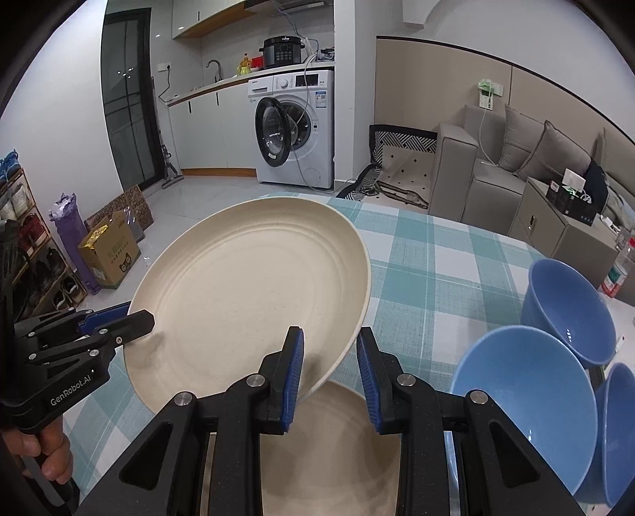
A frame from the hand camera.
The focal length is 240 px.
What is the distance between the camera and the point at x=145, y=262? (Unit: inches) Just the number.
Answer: 43.1
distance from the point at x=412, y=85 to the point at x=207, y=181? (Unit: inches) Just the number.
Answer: 76.1
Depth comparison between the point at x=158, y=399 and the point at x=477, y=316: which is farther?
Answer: point at x=477, y=316
